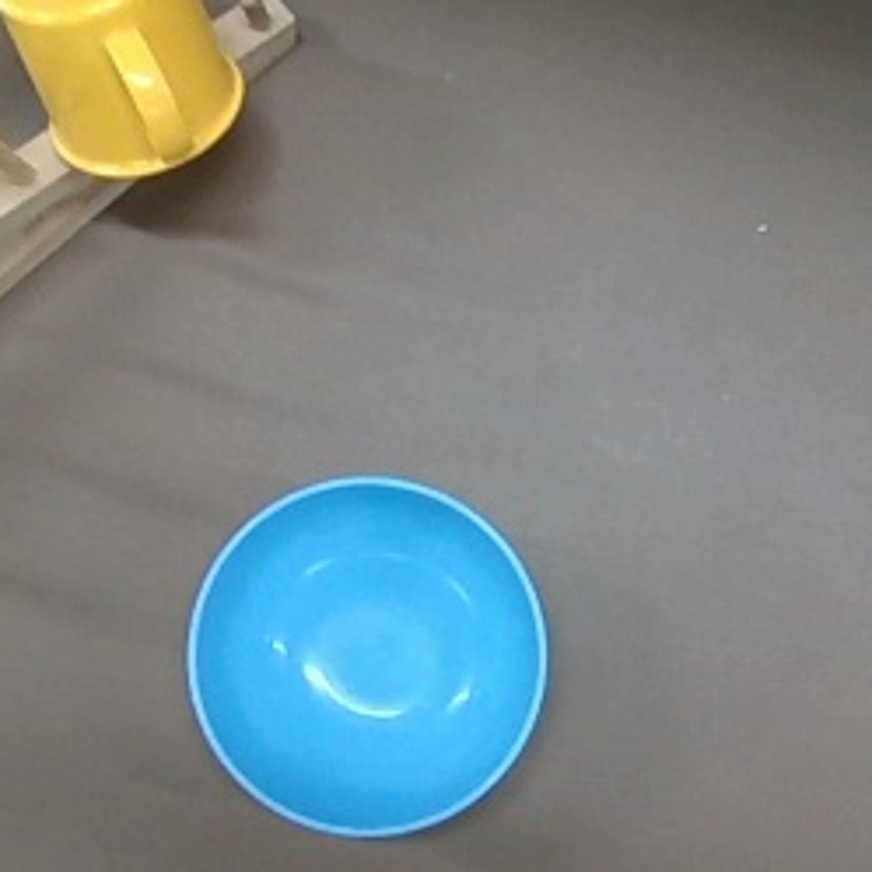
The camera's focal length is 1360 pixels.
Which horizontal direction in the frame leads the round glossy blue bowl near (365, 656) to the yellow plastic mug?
Left
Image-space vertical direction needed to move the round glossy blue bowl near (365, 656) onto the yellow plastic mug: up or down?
Up
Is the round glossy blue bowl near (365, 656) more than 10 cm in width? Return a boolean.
True
